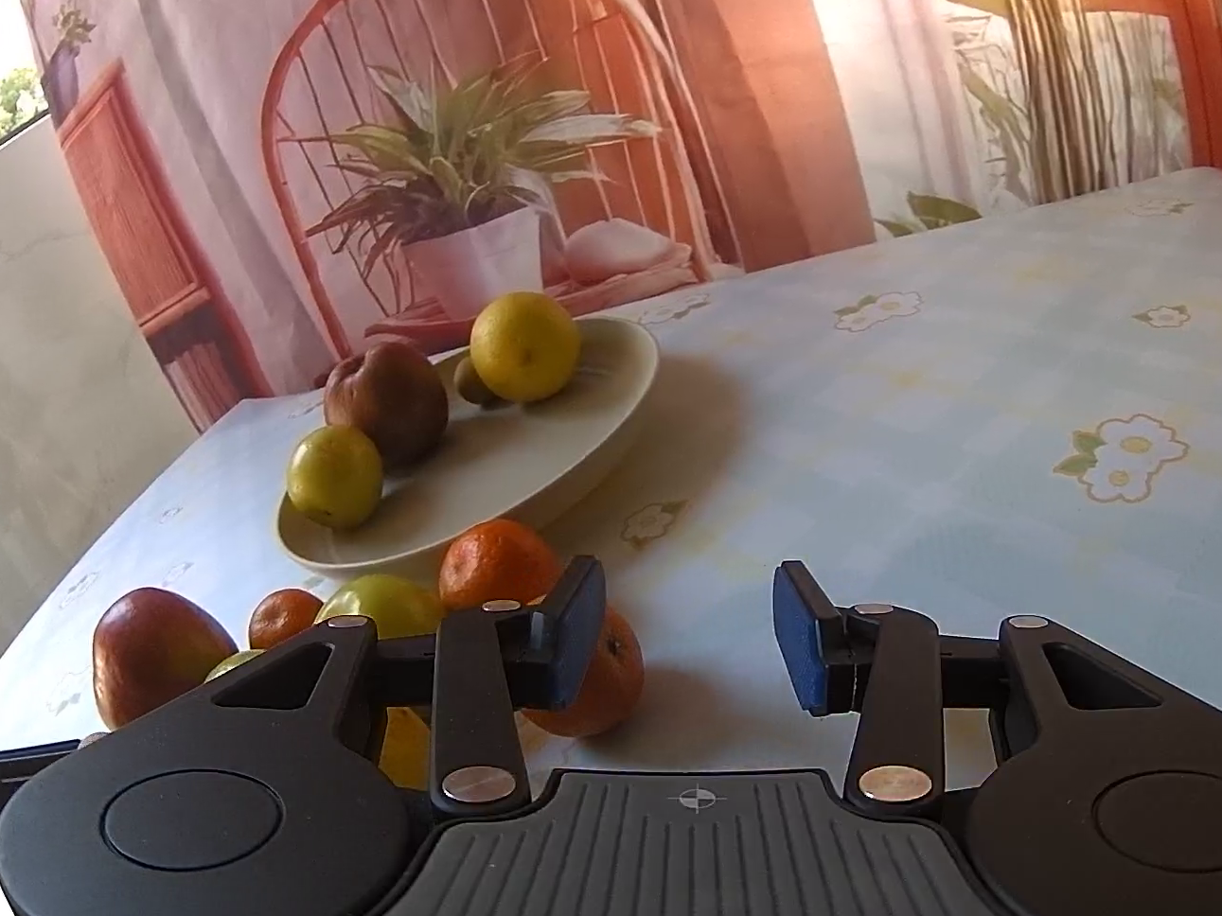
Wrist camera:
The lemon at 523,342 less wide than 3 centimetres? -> no
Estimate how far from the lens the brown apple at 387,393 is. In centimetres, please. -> Looks like 31.7 centimetres.
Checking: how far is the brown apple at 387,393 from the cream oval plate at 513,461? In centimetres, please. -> They're about 7.3 centimetres apart.
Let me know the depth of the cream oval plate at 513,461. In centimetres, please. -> Somewhere near 30.8 centimetres.
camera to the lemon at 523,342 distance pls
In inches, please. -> The depth is 12.9 inches.
